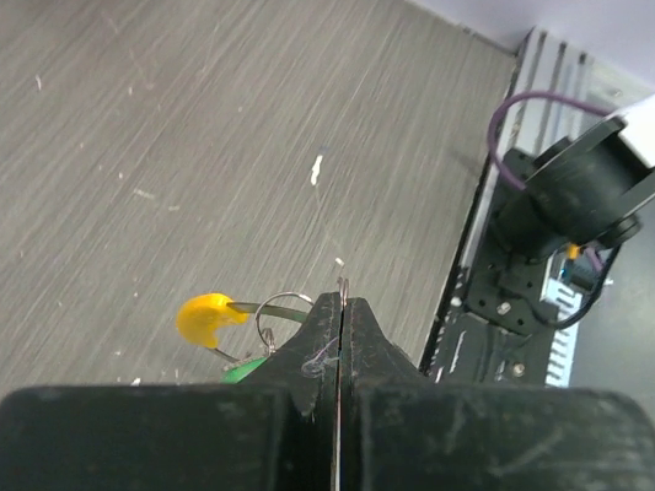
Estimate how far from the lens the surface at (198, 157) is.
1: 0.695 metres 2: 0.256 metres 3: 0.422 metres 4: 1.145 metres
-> 3
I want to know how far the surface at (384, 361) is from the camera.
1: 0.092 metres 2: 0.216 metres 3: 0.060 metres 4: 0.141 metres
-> 1
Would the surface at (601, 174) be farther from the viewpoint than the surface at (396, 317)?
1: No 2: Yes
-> 1
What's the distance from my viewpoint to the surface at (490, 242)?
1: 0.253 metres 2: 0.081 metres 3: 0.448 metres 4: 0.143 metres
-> 3
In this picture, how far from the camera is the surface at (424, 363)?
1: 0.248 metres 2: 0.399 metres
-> 2
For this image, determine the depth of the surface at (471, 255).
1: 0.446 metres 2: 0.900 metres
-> 1
